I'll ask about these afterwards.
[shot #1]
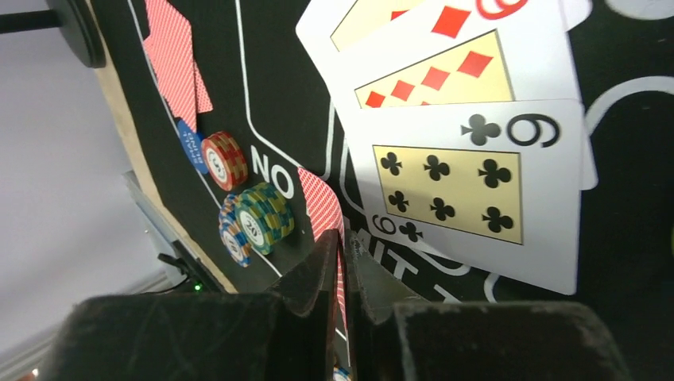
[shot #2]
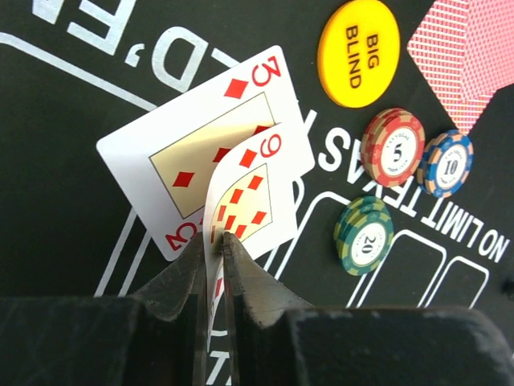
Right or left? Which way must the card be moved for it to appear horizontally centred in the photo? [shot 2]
Right.
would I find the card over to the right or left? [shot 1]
Right.
